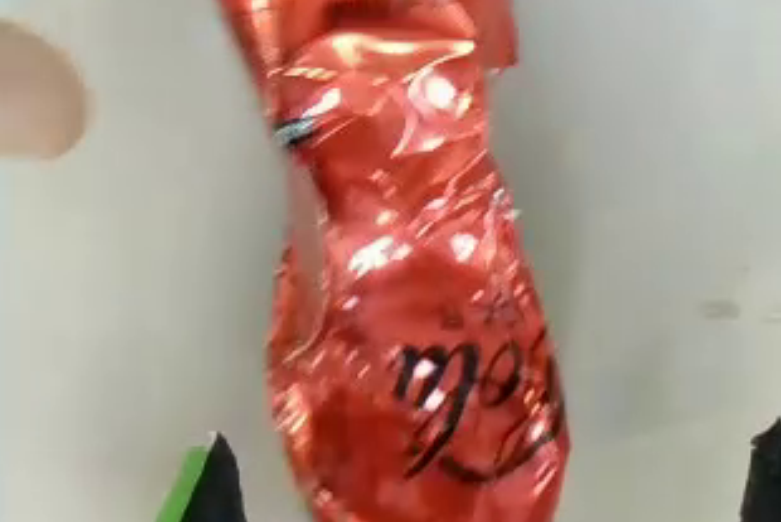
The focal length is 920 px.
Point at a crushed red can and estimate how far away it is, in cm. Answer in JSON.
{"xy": [419, 417], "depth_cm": 15.4}
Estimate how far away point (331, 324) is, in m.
0.152
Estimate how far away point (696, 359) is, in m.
0.200
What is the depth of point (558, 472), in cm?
17.0
